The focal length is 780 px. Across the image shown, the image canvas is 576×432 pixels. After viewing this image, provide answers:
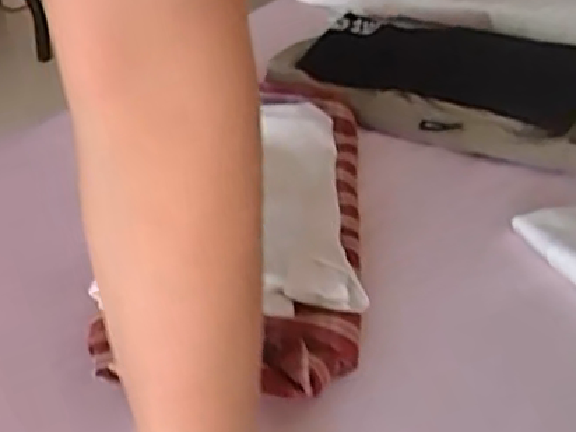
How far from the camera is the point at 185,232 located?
29.4 centimetres

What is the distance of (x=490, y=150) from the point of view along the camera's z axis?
28.21 inches

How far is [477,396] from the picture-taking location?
0.511m

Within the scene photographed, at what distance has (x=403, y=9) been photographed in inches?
37.44

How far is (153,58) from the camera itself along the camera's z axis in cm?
27.2

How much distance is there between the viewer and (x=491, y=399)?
509mm

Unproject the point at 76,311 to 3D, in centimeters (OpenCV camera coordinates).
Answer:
(-13.7, 6.1, 48.3)

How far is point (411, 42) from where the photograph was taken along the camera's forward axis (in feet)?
2.957

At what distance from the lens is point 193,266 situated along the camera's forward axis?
298 millimetres

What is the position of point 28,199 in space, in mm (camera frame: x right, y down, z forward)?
(-191, -12, 552)

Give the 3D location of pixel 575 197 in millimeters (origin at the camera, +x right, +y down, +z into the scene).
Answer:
(227, -10, 685)

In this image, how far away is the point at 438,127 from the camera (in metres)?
0.725
